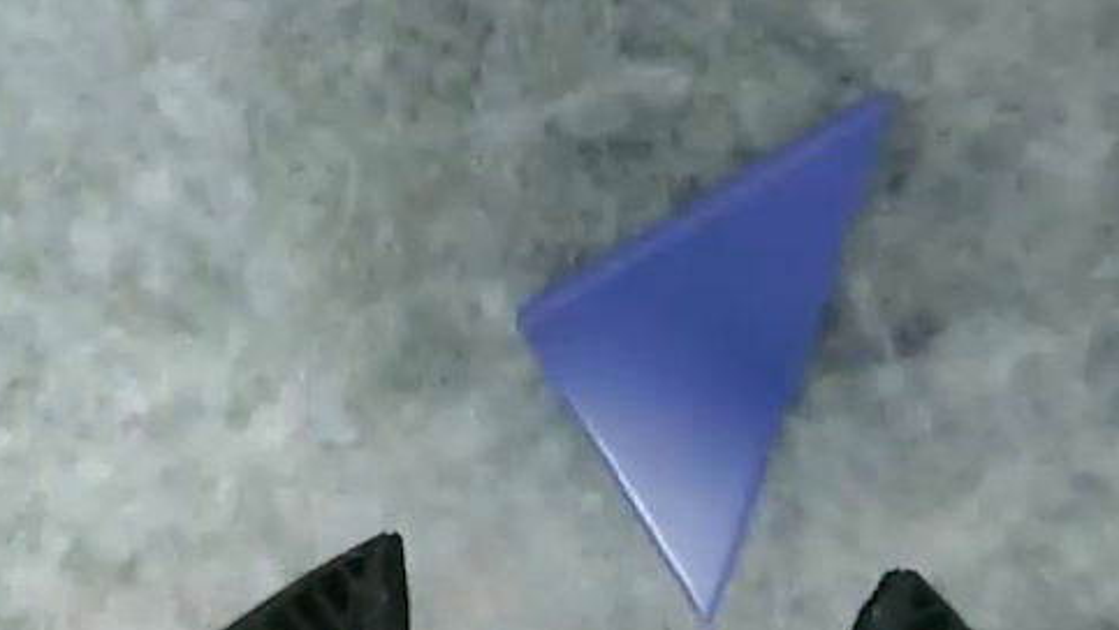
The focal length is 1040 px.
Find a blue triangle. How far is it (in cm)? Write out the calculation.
Pixel: (673, 346)
Opposite edges: (578, 276), (806, 361)
Span in pixels = sqrt((806 - 578)^2 + (361 - 276)^2) = 243 px
Physical span: about 3.0 cm
Distance from the camera = focal length * physical span / span in pixels = 1040 * 3.0 / 243 = 12.8 cm
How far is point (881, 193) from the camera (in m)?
0.127
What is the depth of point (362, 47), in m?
0.136
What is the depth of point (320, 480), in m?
0.153
